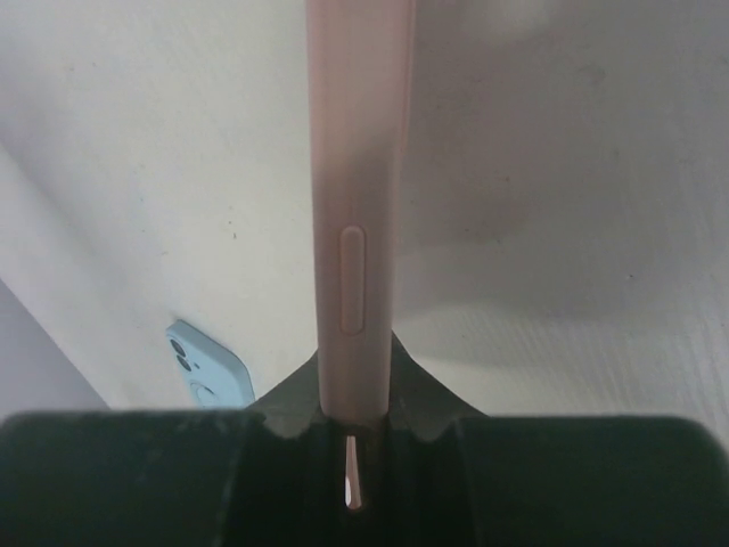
[request] Please identify which of the spot at pixel (379,326) and the spot at pixel (535,530) is nearest the camera.
[reply] the spot at pixel (535,530)
[request] Tell me the distance from the viewpoint to the spot at pixel (499,152).
[reply] 115 millimetres
[request] From where this photo was taken, how far away is the spot at pixel (332,408)?
[reply] 80 millimetres
[request] What depth would a depth sensor at the camera report for the spot at pixel (590,196)?
[reply] 109 millimetres
[request] Please tell me the depth of the spot at pixel (476,474) as seen from the camera.
[reply] 35 millimetres
[request] depth of the spot at pixel (89,383)
[reply] 773 millimetres
